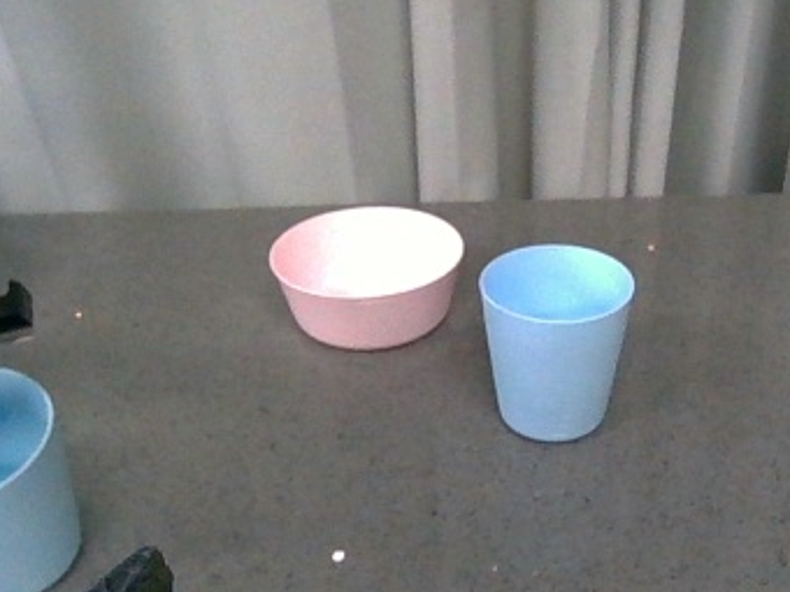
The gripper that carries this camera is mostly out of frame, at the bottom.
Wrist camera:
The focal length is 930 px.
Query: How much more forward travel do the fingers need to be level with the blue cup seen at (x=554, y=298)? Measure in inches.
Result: Approximately 15.0 inches
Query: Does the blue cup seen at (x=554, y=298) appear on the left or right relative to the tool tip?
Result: Right
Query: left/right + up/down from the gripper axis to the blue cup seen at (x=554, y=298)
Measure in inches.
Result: 1.3 inches right and 6.1 inches down
